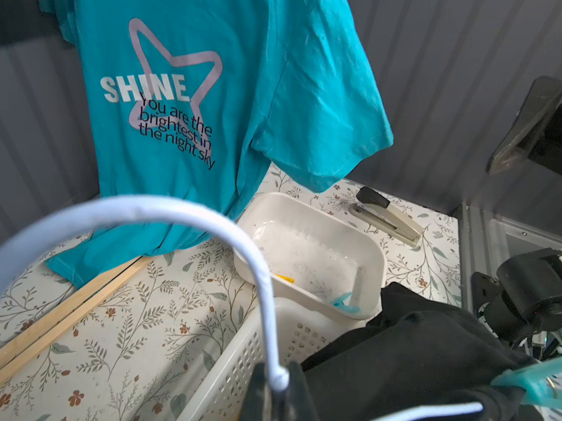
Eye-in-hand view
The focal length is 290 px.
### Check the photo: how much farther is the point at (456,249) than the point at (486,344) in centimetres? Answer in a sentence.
Behind the point at (486,344), at a greater camera distance, sits the point at (456,249), by 40.3 cm.

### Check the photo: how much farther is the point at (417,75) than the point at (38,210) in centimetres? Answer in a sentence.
Behind the point at (38,210), at a greater camera distance, sits the point at (417,75), by 8.5 cm.

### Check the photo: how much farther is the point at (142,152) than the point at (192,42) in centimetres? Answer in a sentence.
Behind the point at (192,42), at a greater camera distance, sits the point at (142,152), by 10.4 cm.

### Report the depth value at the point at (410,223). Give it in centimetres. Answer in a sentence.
The point at (410,223) has a depth from the camera of 59.0 cm.

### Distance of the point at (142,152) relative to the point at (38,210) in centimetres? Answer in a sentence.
The estimated distance from the point at (142,152) to the point at (38,210) is 24.0 cm.

